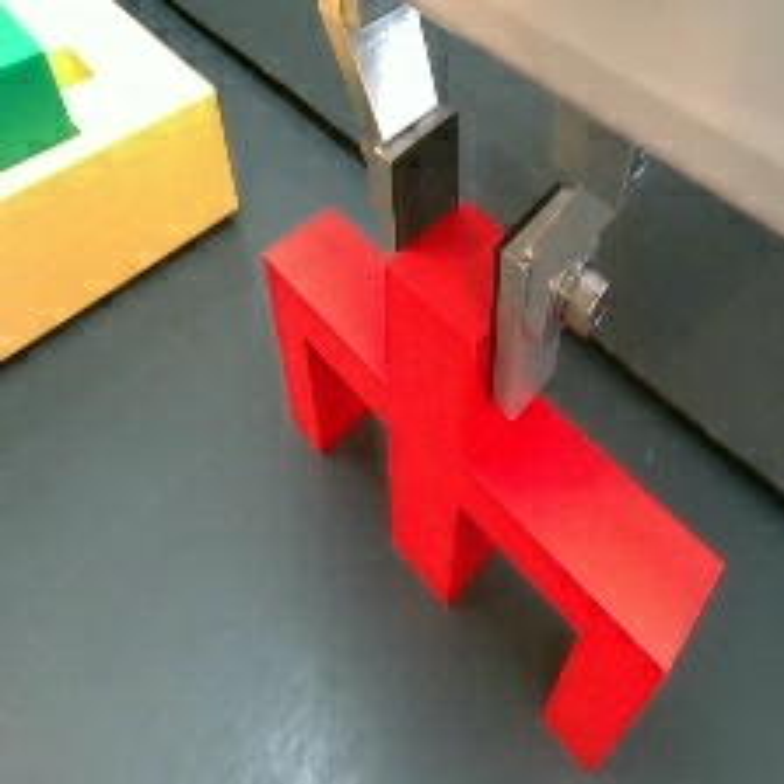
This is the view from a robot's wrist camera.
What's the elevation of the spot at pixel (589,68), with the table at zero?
15.2 cm.
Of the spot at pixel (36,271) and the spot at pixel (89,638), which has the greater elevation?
The spot at pixel (36,271).
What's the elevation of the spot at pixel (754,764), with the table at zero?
0.0 cm.
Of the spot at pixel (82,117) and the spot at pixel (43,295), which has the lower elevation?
The spot at pixel (43,295).
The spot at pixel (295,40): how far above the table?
2.4 cm.
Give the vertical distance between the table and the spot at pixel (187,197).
2.2 cm.
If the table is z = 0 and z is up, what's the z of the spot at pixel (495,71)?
5.4 cm.
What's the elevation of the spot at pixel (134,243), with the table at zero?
1.6 cm.
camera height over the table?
18.6 cm.
